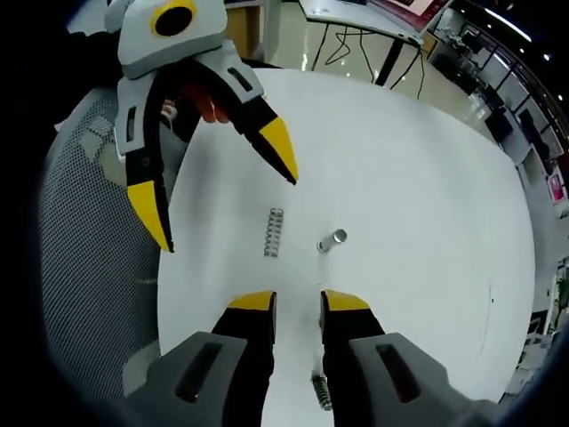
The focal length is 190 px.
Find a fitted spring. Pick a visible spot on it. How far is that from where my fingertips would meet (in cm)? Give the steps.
Where the fingertips would meet: at (297, 297), depth ~ 12.5 cm
Fitted spring: at (277, 213), depth ~ 21.1 cm
Forward = object depth - fingertip depth = 21.1 - 12.5 = 8.6 cm
Right of the fingertips ~ -1.9 cm
Down from the fingertips ~ -5.9 cm
Total distance = sqrt(forward**2 + right**2 + down**2) = sqrt(8.6**2 + (-1.9)**2 + (-5.9)**2) = 10.6 cm
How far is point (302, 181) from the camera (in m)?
0.23
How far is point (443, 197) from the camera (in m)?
0.24
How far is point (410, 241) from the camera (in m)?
0.21
